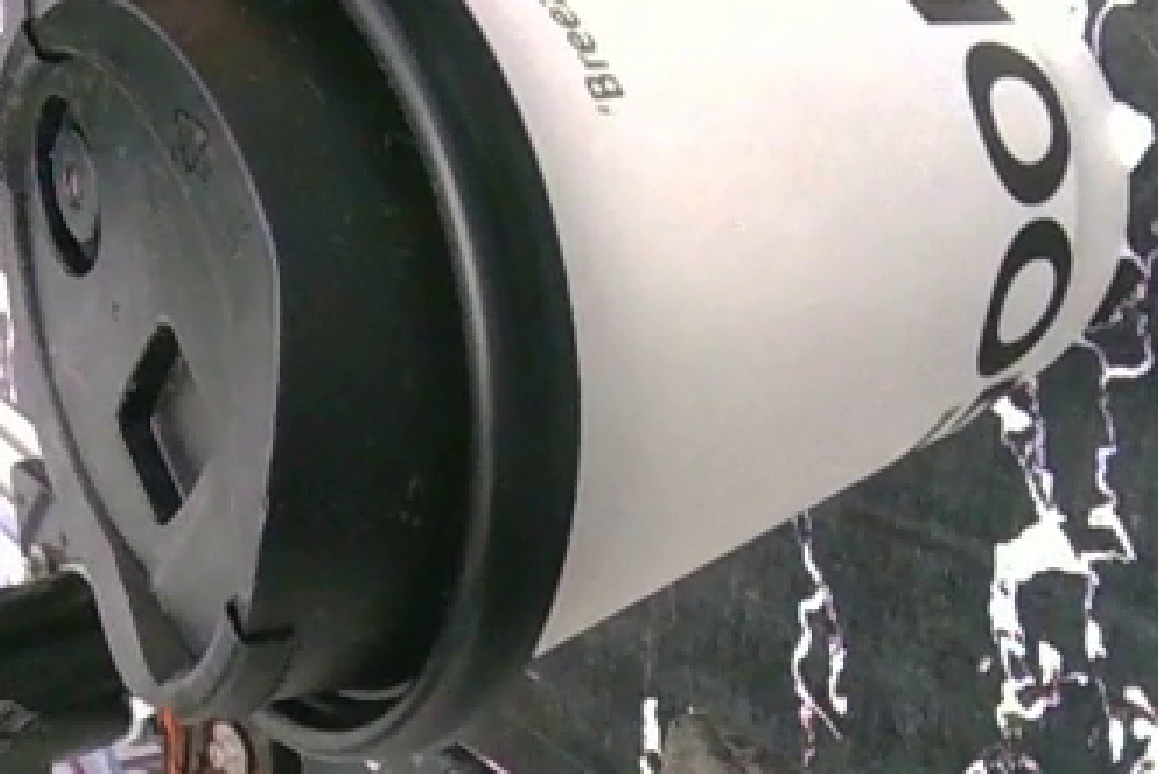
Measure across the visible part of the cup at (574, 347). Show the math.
Physical span: about 11.7 cm
Edge pixels: (13, 271), (987, 404)
Span in the image = sqrt((987 - 13)^2 + (404 - 271)^2) = 983 px
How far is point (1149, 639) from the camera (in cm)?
20.5
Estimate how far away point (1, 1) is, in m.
0.48
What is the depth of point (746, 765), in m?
0.12
